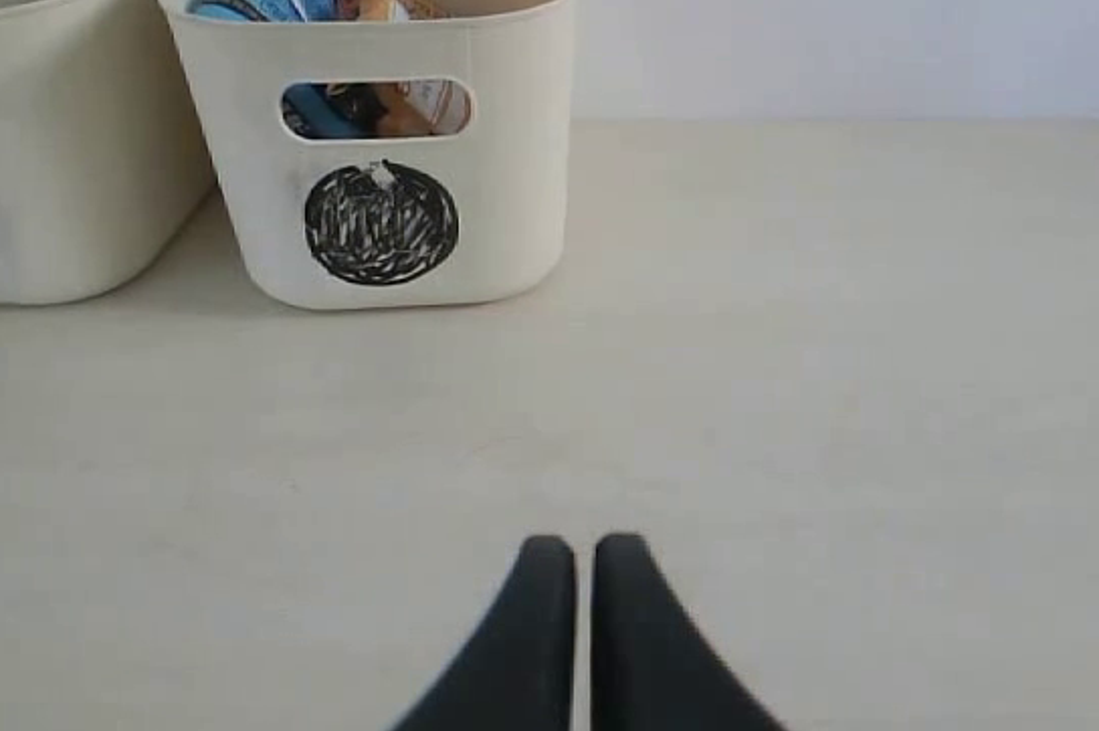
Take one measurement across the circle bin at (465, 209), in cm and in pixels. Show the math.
Physical size ≈ 15.8 cm
Edges: (196, 101), (570, 101)
Size in pixels = 570 - 196 = 374 px
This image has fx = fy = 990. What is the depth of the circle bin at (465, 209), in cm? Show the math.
Depth = focal length · physical size / size in pixels = 990 · 15.8 / 374 = 41.8 cm
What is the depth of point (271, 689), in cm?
31.1
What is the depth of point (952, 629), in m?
0.33
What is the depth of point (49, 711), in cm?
30.3
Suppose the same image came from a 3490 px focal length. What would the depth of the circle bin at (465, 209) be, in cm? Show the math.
Depth = focal length · physical size / size in pixels = 3490 · 15.8 / 374 = 147.4 cm
